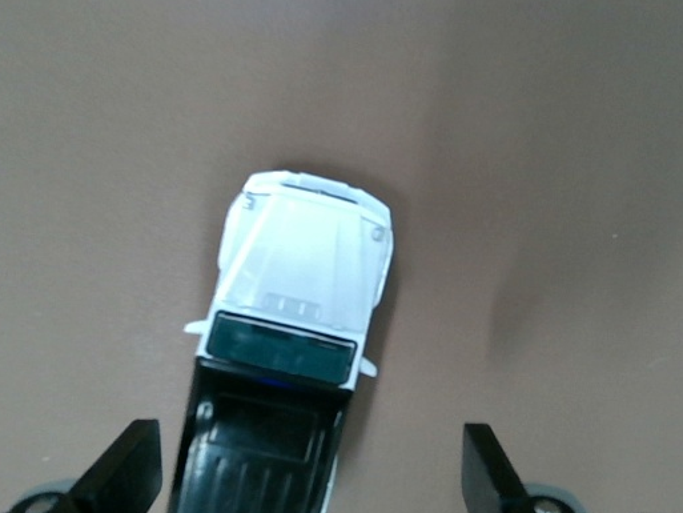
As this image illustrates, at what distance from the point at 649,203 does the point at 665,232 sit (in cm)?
1.2

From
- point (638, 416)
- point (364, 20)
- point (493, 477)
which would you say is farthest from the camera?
point (638, 416)

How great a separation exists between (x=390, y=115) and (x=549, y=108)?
52 millimetres

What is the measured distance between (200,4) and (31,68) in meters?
0.061

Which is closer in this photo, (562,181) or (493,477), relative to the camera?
(493,477)

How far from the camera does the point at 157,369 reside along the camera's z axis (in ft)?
0.618

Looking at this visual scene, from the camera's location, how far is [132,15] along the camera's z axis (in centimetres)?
16.6

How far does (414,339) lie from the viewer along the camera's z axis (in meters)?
0.184

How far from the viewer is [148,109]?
0.563ft

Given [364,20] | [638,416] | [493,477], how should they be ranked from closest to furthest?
[493,477]
[364,20]
[638,416]

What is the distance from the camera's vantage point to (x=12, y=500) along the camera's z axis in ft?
0.656

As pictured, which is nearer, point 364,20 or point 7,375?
point 364,20

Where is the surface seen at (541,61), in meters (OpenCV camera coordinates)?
(0.065, -0.064, 0.165)

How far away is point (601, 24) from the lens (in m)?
0.162

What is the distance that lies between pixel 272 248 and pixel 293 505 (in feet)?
0.234

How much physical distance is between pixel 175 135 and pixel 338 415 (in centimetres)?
10.5

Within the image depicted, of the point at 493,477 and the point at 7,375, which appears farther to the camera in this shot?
the point at 7,375

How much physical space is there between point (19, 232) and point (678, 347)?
237 millimetres

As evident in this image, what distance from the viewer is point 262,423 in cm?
14.0

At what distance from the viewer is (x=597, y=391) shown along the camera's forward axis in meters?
0.185

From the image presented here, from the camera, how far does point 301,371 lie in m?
0.144

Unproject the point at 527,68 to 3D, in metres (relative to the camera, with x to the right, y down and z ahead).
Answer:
(0.061, -0.061, 0.166)

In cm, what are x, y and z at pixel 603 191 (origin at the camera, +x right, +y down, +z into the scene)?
(8.9, -2.2, 17.2)
